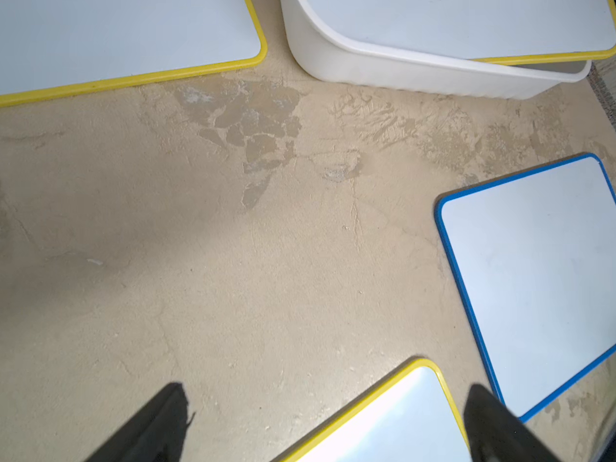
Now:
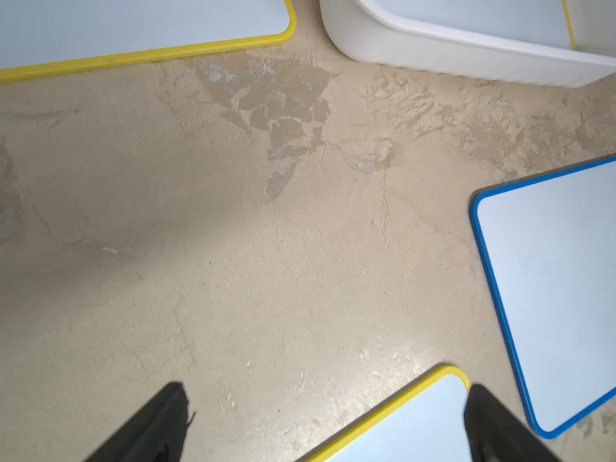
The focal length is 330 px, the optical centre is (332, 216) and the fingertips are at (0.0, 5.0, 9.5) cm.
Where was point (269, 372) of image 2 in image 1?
[250, 371]
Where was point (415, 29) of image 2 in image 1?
[371, 51]
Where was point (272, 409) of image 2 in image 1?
[254, 407]
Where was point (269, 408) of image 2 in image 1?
[251, 406]
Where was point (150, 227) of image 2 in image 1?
[133, 239]
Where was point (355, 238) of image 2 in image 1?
[329, 243]
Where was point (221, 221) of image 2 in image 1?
[201, 231]
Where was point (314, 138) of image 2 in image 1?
[286, 151]
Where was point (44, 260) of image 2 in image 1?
[30, 273]
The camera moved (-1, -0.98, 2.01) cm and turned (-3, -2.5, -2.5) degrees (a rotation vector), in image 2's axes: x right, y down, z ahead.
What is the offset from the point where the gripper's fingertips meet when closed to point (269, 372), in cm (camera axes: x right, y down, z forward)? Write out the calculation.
Match in image 1: (250, 371)
Lens distortion: small
With the camera's turn undone = (250, 371) rotated by (3, 2.5, 2.5) degrees = (261, 346)
Disparity in y = 346 - 372 = -26 px
Pixels from centre = 346 - 216 = 130 px
Depth = (focal length × move down - pixels from centre × move ahead) / disparity = (330 × (-0.98) - 130 × 2.01) / (-26) = (-323.4 - 261.3) / (-26) = -584.7 / (-26) = 22.5 cm
Right of the camera ≈ -4.3 cm
Down from the camera ≈ 10.0 cm
Offset = (right, down, depth) - fingertips = (-4.3, 10.0, 22.5) - (0.0, 5.0, 9.5) = (-4.3, 5.0, 13.0) cm
Would the fingertips close on that exact spot? no
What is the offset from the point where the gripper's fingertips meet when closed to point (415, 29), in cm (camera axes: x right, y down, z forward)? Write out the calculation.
Match in image 1: (371, 51)
Lens distortion: small
With the camera's turn undone = (371, 51) rotated by (3, 2.5, 2.5) degrees = (395, 30)
Disparity in x = 395 - 415 = -20 px
Pixels from centre = 395 - 332 = 63 px
Depth = (focal length × move right - pixels from centre × move ahead) / disparity = (330 × (-1) - 63 × 2.01) / (-20) = (-330 - 126.63) / (-20) = -456.63 / (-20) = 22.8 cm
Right of the camera ≈ 5.8 cm
Down from the camera ≈ -12.1 cm
Offset = (right, down, depth) - fingertips = (5.8, -12.1, 22.8) - (0.0, 5.0, 9.5) = (5.8, -17.1, 13.3) cm
Would the fingertips close on that exact spot? no
